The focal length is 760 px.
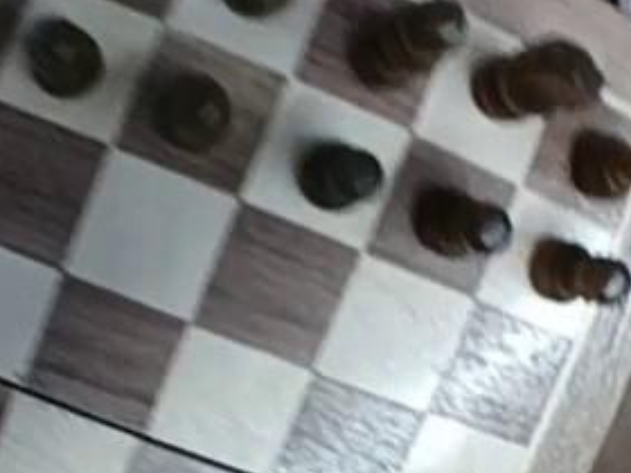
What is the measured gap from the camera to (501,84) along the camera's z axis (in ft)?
0.538

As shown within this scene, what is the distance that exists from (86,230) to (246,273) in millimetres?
37

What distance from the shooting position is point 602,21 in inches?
7.18

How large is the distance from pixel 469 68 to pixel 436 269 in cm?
4.8

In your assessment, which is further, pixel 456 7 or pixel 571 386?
pixel 571 386

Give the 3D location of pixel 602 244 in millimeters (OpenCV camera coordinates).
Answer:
(74, 2, 186)

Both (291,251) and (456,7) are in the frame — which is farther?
(291,251)

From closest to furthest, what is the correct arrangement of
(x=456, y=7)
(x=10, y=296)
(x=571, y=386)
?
(x=456, y=7) < (x=10, y=296) < (x=571, y=386)

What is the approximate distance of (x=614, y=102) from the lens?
184mm

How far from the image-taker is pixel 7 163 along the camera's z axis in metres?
0.157

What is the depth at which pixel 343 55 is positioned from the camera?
17.0 cm

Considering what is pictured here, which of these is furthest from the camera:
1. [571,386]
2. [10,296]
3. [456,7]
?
[571,386]

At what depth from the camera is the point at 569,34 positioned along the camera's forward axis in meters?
0.181

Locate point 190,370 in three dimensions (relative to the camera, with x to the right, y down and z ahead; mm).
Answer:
(-28, 30, 168)

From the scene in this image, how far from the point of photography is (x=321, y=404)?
0.175 meters

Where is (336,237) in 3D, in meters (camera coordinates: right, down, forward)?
(0.005, 0.000, 0.173)

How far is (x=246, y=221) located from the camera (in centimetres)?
16.8

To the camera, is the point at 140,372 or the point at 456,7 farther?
the point at 140,372

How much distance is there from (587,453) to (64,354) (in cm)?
13.6

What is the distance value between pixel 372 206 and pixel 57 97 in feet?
0.246

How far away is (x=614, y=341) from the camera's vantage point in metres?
0.189

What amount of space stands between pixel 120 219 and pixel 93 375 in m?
0.036

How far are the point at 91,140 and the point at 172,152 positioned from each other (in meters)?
0.018
